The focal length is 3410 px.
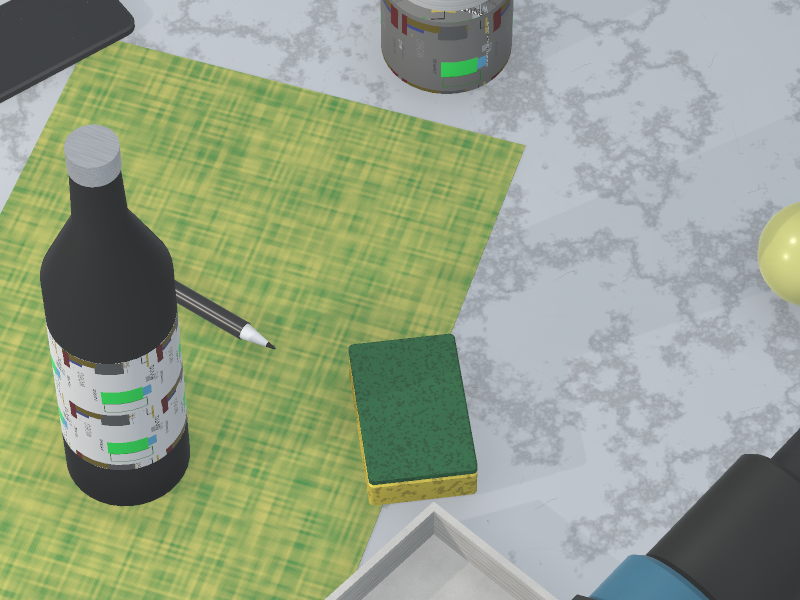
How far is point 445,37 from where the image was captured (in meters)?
2.203

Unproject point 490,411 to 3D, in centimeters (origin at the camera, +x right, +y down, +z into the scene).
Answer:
(5.6, 6.9, 210.7)

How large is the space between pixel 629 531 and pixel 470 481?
0.329 ft

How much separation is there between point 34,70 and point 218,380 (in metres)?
0.277

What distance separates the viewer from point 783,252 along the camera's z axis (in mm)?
2110

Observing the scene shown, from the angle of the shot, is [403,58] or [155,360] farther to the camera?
[403,58]

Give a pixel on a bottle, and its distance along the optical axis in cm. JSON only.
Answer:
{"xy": [114, 336], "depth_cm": 192.3}

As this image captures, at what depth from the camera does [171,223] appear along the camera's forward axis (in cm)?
219.2

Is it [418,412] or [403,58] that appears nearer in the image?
[418,412]

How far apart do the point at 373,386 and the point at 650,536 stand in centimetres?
19.1

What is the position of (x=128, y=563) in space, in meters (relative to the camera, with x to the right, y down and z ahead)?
(-0.162, 0.158, 2.041)

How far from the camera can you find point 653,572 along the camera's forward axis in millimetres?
1577

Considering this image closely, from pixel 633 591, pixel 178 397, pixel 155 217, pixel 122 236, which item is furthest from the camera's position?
pixel 155 217

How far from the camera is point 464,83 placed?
2243 millimetres

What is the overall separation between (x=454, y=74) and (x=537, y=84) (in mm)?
62

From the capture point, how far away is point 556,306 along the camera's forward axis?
7.067ft

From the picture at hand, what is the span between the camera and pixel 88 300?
6.257 ft

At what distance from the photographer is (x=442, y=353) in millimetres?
2095
